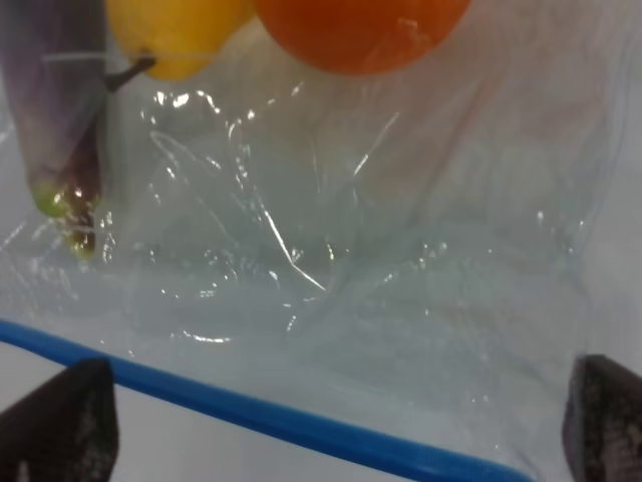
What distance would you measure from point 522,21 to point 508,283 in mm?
84

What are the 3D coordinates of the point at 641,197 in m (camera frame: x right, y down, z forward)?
(0.092, -0.014, 0.175)

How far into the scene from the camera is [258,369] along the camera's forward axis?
0.23m

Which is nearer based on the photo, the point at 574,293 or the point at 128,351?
the point at 574,293

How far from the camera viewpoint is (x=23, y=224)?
288 mm

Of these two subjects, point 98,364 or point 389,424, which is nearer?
point 98,364

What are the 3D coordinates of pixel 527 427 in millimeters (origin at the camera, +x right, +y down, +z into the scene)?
(65, 57, 191)

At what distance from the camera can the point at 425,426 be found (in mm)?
204

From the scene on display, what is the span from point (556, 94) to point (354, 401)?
0.12 metres

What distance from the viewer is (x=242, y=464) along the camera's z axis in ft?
0.75

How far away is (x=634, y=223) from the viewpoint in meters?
0.17

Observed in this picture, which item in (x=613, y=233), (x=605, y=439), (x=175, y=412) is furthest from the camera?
(x=175, y=412)

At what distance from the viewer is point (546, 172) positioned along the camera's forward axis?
0.630ft

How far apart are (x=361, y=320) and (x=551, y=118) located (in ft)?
0.30

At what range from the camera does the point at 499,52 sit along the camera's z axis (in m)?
0.20

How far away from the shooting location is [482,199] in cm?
20.1

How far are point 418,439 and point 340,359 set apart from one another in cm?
3.8
